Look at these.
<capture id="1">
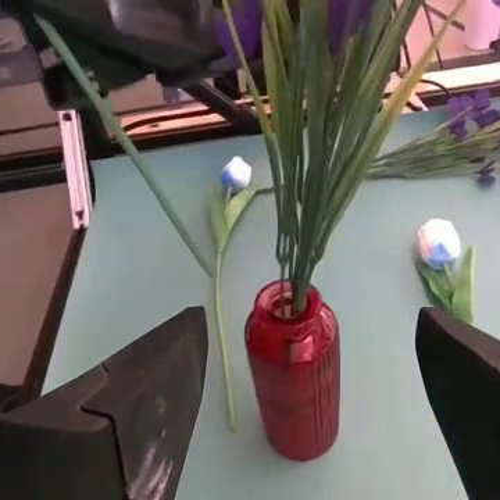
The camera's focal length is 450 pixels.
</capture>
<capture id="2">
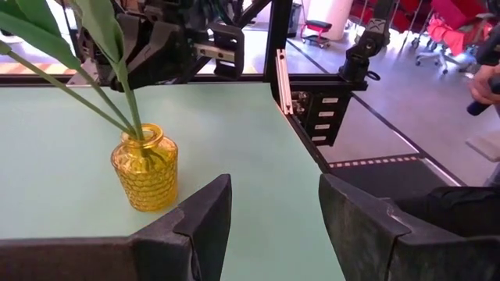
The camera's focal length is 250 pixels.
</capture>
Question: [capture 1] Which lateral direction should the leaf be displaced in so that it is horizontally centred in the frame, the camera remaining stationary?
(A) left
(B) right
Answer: (A)

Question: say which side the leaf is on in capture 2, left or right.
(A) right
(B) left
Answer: (B)

